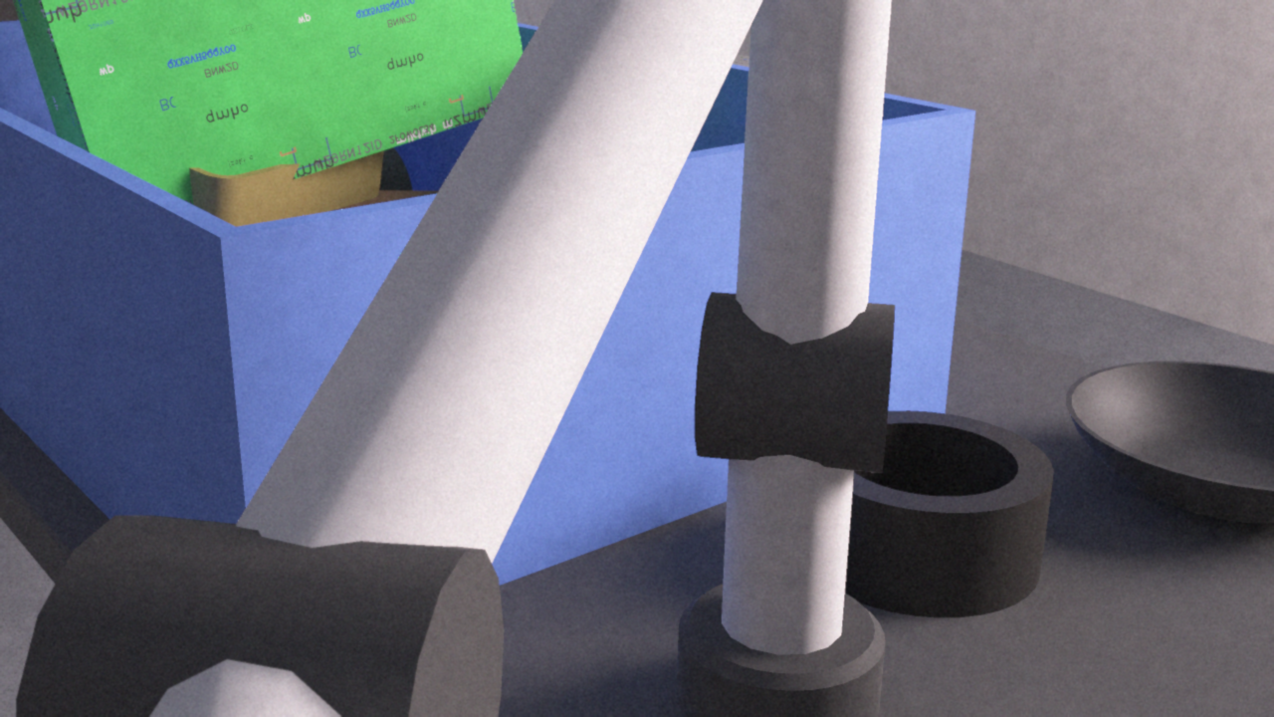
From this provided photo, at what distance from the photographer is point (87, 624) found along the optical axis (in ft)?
0.696

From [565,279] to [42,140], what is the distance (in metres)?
0.424

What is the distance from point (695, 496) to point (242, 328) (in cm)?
24.9

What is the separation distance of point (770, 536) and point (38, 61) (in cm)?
53.3

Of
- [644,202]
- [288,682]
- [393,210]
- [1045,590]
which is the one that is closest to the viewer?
[288,682]

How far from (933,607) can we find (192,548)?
1.318ft

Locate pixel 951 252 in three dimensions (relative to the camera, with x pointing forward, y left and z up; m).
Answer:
(0.724, -0.163, 0.055)

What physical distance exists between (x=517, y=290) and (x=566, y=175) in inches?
1.15

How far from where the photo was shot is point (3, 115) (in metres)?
0.655

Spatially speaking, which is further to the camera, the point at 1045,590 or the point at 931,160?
the point at 931,160

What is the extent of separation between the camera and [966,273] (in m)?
3.739

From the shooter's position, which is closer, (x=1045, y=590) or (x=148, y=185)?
(x=148, y=185)

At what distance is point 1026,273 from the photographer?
3.747 metres

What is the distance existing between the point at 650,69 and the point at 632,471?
1.136 ft

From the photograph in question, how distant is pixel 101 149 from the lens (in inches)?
30.06

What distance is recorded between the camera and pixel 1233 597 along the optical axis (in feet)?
1.934

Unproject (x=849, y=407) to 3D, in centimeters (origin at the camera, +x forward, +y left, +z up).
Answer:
(43.8, -6.7, -1.5)

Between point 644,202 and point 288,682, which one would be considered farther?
point 644,202

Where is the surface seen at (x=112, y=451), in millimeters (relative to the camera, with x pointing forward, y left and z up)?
(614, 231, -41)

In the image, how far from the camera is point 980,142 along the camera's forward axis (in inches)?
150.54

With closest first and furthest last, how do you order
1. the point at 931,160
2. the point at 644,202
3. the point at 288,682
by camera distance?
the point at 288,682 → the point at 644,202 → the point at 931,160

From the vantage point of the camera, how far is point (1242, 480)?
2.259ft

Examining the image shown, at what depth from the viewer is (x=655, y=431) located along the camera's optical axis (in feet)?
2.045
